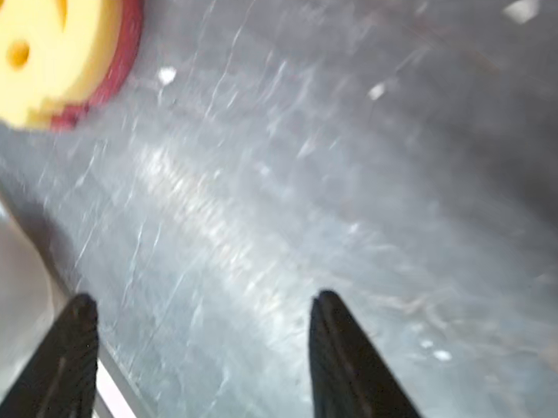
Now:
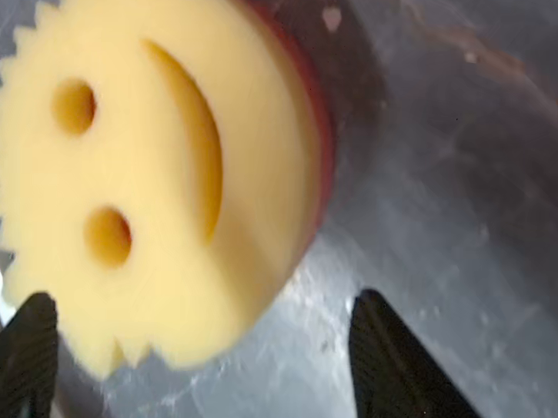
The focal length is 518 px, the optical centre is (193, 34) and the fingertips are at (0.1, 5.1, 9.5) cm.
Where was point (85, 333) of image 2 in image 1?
[11, 109]
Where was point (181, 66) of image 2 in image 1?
out of view
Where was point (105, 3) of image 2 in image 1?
out of view
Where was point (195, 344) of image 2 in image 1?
[64, 87]
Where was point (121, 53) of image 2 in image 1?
out of view
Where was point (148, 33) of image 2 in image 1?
out of view
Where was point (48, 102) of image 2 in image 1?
out of view
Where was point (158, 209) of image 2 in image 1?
[40, 30]
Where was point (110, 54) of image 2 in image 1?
out of view
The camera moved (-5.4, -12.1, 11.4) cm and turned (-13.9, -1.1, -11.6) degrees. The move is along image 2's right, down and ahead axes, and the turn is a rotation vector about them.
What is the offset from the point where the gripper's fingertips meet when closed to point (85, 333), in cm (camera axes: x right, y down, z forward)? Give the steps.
In image 1: (11, 109)
Lens distortion: small
With the camera's turn undone = (11, 109) rotated by (13.9, 1.1, 11.6) degrees = (23, -54)
Parallax in y = -54 − 333 = -387 px
Pixels from centre = -54 − 34 = -88 px
Depth = (focal length × move down − pixels from centre × move ahead) ÷ parallax = (518 × (-12.1) − (-88) × 11.4) ÷ (-387) = (-6267.8 − (-1003.2)) ÷ (-387) = -5264.6 ÷ (-387) = 13.6 cm
Right of the camera ≈ -2.9 cm
Down from the camera ≈ 7.3 cm
From the fingertips = (right, down, depth) − fingertips = (-2.9, 7.3, 13.6) − (0.1, 5.1, 9.5) = (-3.0, 2.2, 4.1) cm
Would closing now pinch that exact spot? no
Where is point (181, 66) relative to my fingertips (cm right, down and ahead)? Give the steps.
In image 1: out of view, so can't triangulate
Estimated depth ≈ 13.4 cm
Right of the camera = (x − centre x) × depth ÷ focal length = (181 − 193) × 13.4 ÷ 518 = -0.3 cm
Down from the camera = (y − centre y) × depth ÷ focal length = (66 − 34) × 13.4 ÷ 518 = 0.8 cm
From the fingertips = (right, down, depth) − fingertips = (-0.3, 0.8, 13.4) − (0.1, 5.1, 9.5) = (-0.4, -4.3, 3.9) cm
Would closing now pinch that exact spot? no
